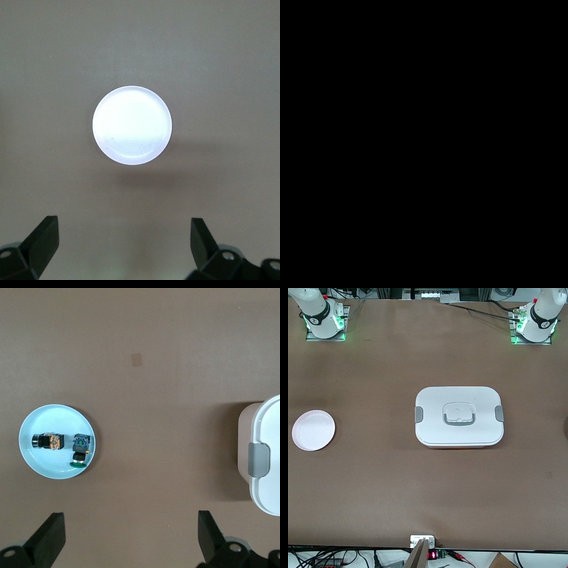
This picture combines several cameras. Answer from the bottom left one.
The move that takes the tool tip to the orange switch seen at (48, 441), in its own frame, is 22.2 cm left, 0.6 cm up and 36.4 cm forward.
